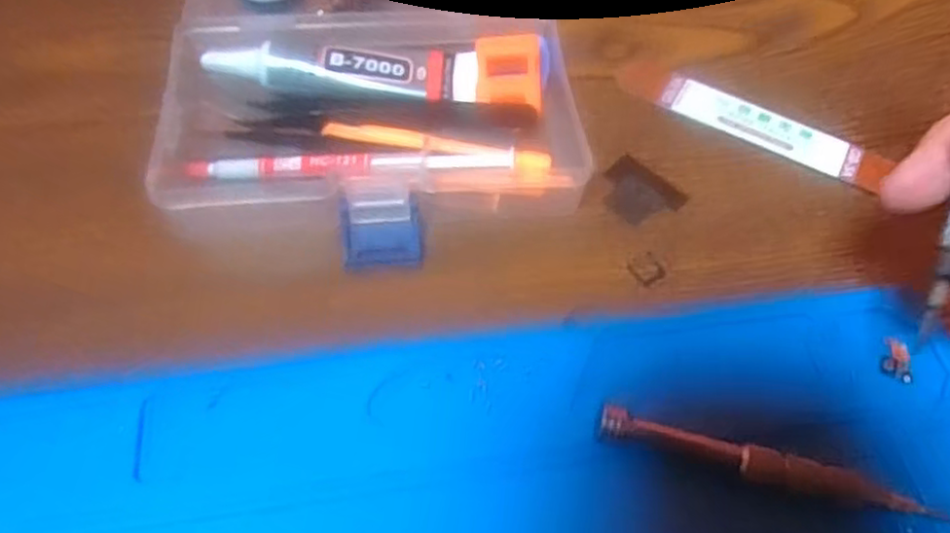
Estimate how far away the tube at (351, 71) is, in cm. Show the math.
Edges: (200, 54), (545, 80)
Real size: about 13.4 cm
Apparent size = sqrt((545 - 200)^2 + (80 - 54)^2) = 346 px
Focal length: about 680 px
Distance = focal length * real size / apparent size = 680 * 13.4 / 346 = 26.3 cm
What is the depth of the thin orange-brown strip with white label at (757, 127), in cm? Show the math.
Edges: (622, 70), (884, 178)
Real size: about 11.3 cm
Apparent size = sqrt((884 - 622)^2 + (178 - 70)^2) = 283 px
Distance = focal length * real size / apparent size = 680 * 11.3 / 283 = 27.2 cm
